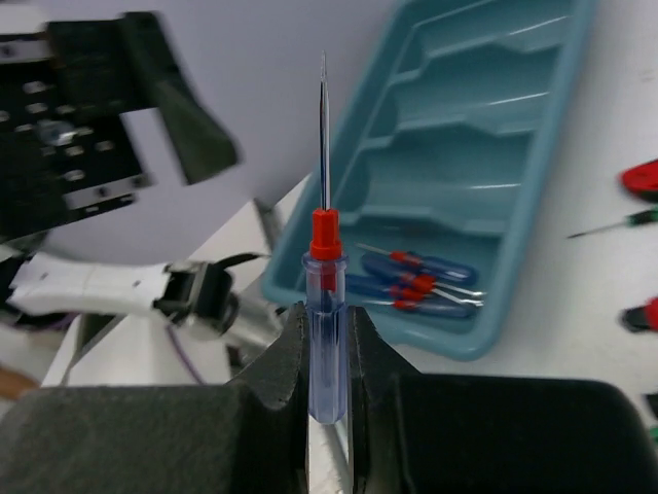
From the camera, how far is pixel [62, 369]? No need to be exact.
About 97cm.

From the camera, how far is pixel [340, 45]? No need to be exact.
About 64cm.

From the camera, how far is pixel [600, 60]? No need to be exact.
About 46cm.

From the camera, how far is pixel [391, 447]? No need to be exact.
About 4cm.

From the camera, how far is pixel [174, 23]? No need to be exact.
About 56cm.

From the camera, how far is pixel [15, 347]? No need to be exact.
About 158cm.

